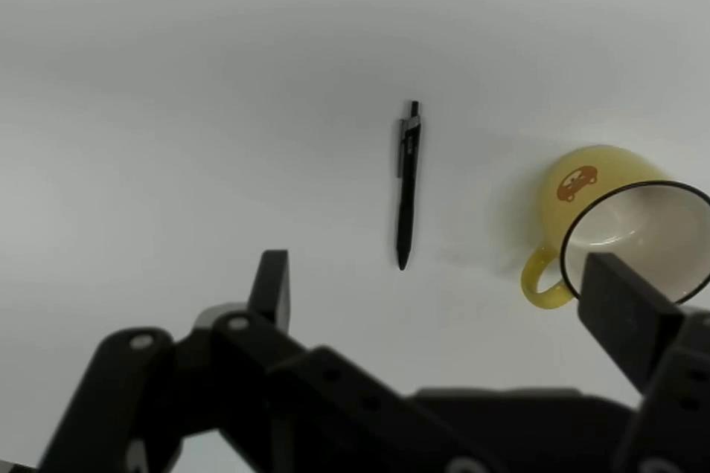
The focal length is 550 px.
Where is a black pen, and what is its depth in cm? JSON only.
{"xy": [411, 124], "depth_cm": 40.3}
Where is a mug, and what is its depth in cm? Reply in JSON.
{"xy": [646, 230], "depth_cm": 39.9}
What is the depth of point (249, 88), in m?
0.41
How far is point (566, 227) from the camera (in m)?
0.34
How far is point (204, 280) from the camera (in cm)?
48.5
